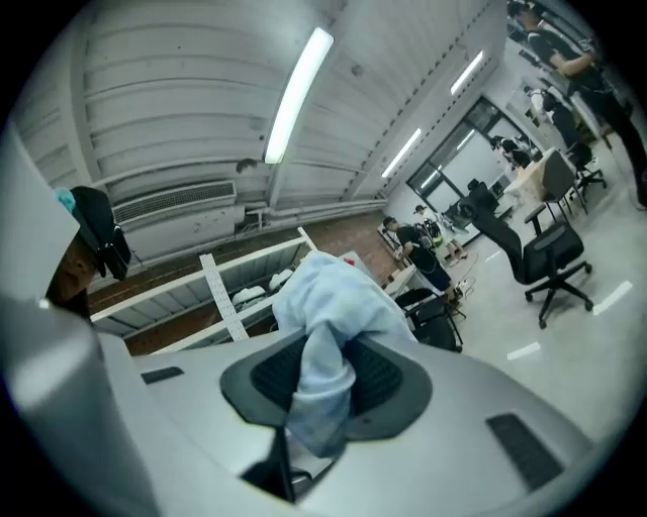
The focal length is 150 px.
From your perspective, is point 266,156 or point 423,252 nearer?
point 266,156

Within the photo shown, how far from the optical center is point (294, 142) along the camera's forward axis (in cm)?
145.9

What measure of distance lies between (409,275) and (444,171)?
3.253m

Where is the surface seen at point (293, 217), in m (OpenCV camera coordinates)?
(-0.559, -0.594, 2.335)

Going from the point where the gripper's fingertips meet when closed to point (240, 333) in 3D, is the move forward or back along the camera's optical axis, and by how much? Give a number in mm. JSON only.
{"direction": "forward", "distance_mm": 784}

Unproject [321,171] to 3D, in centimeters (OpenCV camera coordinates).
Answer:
(-12.0, -141.9, 237.8)

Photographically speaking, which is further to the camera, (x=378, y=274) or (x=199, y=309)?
(x=378, y=274)

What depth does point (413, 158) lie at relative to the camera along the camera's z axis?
3.644 metres

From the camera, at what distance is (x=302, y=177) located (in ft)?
7.368

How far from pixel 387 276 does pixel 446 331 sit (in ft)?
7.056

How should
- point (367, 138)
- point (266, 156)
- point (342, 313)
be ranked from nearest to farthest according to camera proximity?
point (342, 313) → point (266, 156) → point (367, 138)

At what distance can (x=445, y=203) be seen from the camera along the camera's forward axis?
359.5 centimetres

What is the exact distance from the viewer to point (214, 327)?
0.823 meters

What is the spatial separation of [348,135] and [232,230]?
219.6 cm

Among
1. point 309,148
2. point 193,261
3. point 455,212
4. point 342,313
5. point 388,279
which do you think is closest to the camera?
point 342,313

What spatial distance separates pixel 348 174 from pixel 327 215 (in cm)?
97.9

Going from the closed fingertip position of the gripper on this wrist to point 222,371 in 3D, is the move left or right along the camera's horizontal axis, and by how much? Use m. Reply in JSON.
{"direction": "left", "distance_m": 0.035}

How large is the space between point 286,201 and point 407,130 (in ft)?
9.909

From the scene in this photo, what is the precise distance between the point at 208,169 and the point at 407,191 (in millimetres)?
4741

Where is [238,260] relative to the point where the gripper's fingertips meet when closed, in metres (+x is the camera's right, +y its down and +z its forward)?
(-0.763, -0.011, 1.070)

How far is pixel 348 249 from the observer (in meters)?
2.924

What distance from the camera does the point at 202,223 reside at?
1.373 meters

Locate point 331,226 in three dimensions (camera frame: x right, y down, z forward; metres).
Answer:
(0.042, -0.586, 3.096)

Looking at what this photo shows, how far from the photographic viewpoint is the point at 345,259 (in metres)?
1.809

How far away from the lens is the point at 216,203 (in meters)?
1.375

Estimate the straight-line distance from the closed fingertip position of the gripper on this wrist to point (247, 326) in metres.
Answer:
1.708
